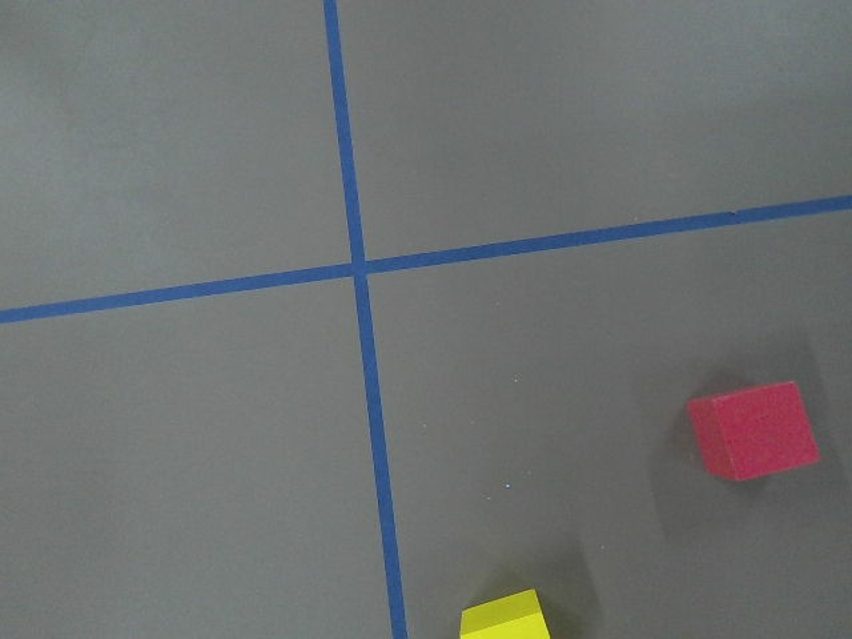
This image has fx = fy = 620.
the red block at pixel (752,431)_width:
0.065 m.
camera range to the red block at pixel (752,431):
0.366 m.
